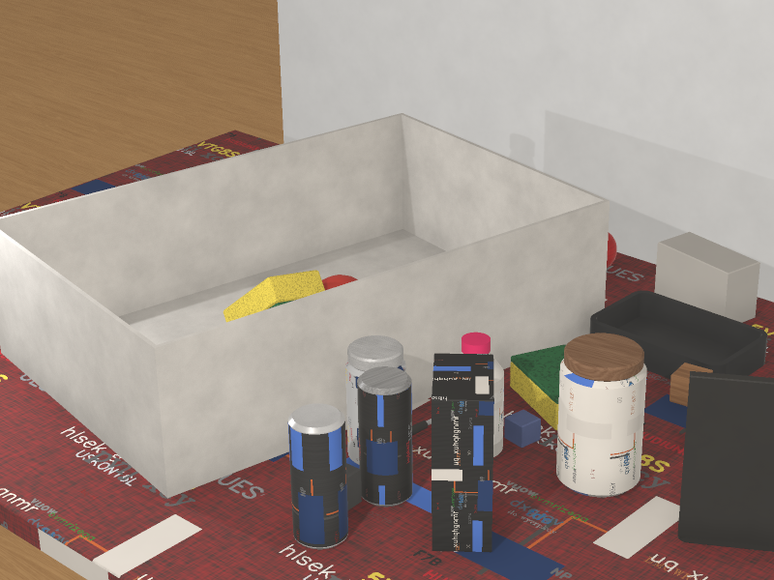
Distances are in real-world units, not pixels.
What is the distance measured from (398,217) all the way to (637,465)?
2.309ft

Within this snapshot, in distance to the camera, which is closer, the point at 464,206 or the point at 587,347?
the point at 587,347

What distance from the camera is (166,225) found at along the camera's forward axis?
6.435 feet

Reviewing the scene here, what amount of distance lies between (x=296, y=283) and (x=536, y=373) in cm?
29.5

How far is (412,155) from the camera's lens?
213.2 centimetres

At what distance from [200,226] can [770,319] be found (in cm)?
71.4

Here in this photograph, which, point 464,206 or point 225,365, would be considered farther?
point 464,206

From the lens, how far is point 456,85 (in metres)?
2.387

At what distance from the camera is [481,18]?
2.310 m

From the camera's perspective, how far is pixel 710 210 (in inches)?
84.47

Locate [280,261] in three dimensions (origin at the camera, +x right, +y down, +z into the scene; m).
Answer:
(-0.141, -0.038, 2.088)

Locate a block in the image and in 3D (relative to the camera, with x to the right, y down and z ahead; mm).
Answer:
[522,428], at (142, 145, 1661)

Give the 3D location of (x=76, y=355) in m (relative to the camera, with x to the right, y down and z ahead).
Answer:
(-0.331, 0.070, 1.691)

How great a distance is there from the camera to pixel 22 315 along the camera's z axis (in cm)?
179.3

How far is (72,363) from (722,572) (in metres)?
0.717

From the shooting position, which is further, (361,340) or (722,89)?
(722,89)

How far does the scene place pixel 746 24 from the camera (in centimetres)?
201.4

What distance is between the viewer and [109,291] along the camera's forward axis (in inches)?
76.53
